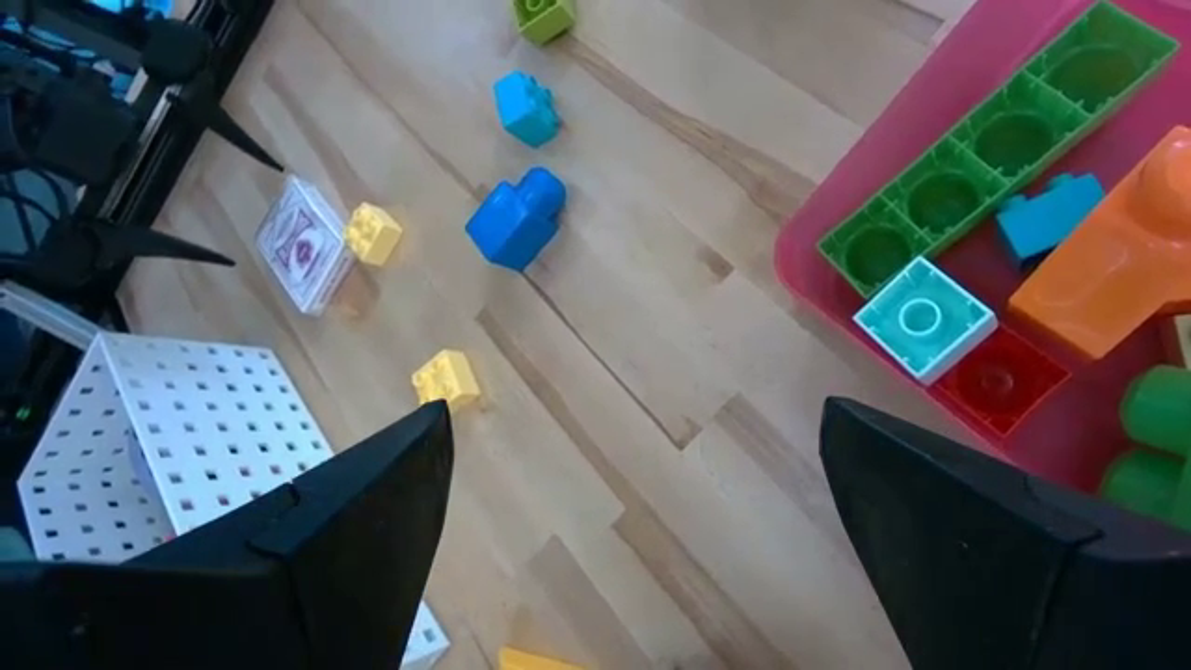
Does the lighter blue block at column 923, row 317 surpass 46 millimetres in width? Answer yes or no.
No
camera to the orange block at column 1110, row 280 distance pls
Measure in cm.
18.1
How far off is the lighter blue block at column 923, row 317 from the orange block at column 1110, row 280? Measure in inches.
2.0
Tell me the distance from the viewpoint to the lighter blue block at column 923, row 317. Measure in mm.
209
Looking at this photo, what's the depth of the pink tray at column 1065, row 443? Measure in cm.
23.0
